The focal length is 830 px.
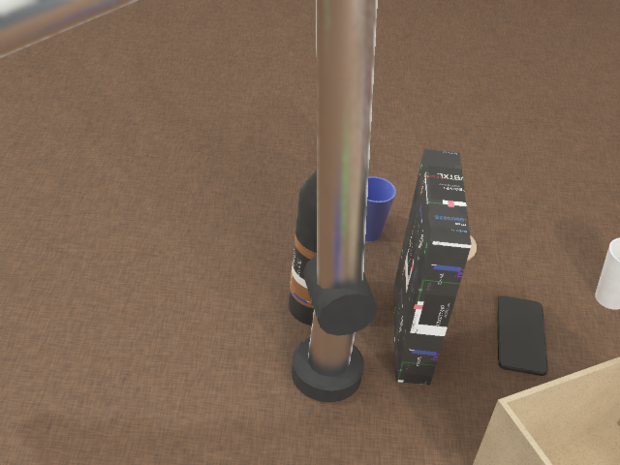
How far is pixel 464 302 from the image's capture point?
137.4cm

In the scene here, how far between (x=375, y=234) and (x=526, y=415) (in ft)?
1.585

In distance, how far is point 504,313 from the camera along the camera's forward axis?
4.437 ft

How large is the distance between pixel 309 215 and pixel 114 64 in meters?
0.855

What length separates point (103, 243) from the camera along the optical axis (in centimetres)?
140.3

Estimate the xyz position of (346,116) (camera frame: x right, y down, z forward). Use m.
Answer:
(0.039, -0.123, 0.887)

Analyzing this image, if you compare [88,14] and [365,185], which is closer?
[88,14]

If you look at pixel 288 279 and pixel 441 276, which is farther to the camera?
pixel 288 279

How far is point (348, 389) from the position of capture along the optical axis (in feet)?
3.903

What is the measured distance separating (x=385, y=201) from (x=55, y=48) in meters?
0.900

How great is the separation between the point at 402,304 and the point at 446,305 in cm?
13.4

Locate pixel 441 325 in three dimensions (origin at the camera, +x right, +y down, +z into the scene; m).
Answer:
(0.181, 0.128, 1.151)

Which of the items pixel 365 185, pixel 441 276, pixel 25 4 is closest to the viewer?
pixel 25 4

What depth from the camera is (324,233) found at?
1016 millimetres

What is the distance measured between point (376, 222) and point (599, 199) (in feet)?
1.594

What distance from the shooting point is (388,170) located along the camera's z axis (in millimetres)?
1626

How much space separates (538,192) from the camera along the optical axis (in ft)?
5.299

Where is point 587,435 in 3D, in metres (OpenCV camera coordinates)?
(0.397, 0.290, 1.193)

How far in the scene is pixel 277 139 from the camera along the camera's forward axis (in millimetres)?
1668

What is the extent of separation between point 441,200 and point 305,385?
326 millimetres

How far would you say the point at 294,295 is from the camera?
4.227 ft

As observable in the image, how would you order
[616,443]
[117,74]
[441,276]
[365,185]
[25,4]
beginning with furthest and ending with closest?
1. [117,74]
2. [616,443]
3. [441,276]
4. [365,185]
5. [25,4]

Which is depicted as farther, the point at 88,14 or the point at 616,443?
the point at 616,443
